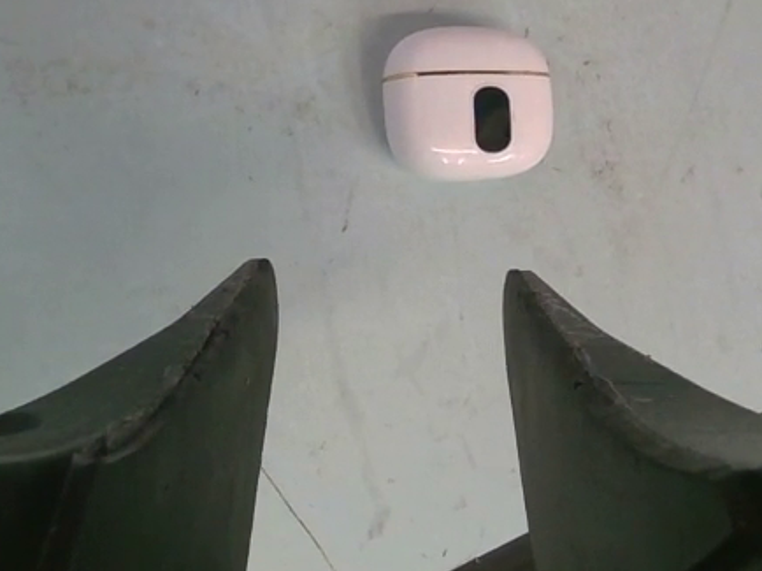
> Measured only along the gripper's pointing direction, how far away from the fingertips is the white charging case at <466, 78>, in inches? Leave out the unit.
3.1
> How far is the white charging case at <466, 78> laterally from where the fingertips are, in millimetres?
right: 22
